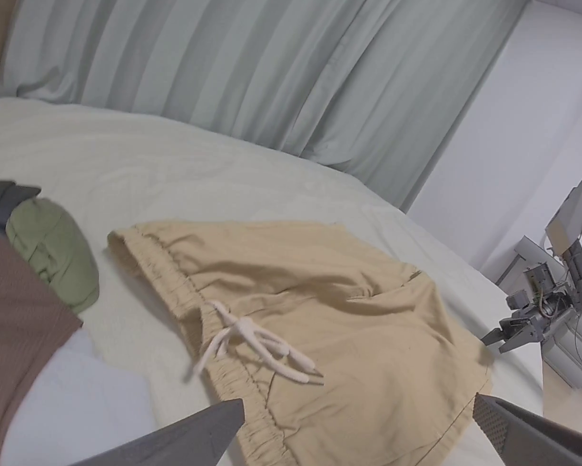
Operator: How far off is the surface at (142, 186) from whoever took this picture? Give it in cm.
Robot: 39.8
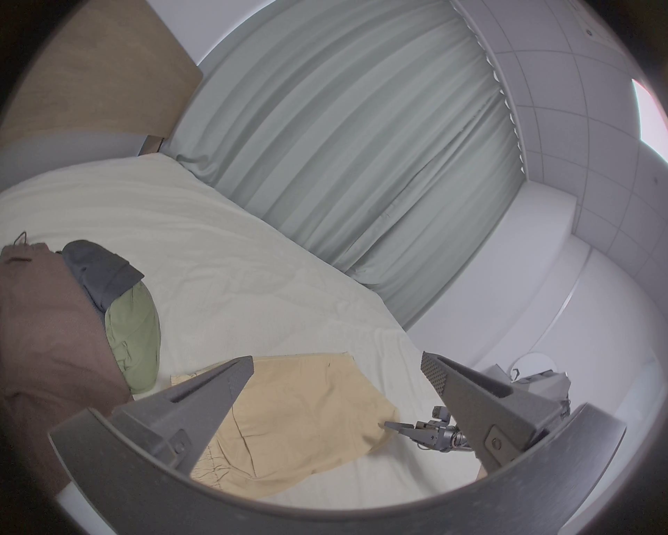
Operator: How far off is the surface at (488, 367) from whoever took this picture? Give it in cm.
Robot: 155.8
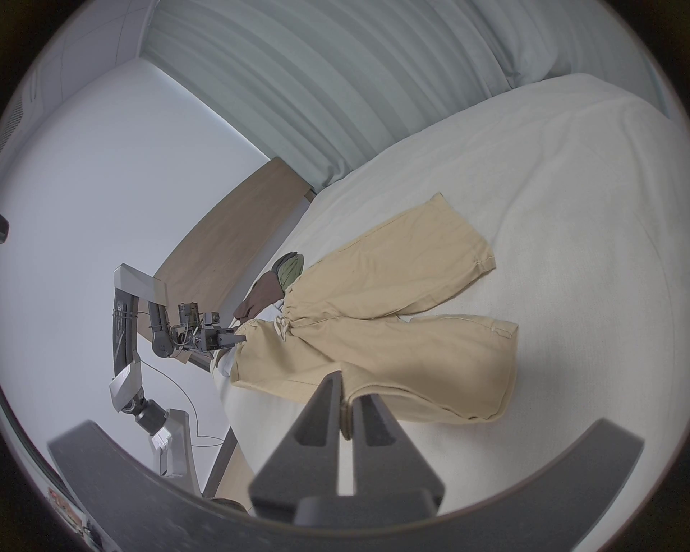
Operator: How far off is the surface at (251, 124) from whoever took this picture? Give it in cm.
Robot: 102.3
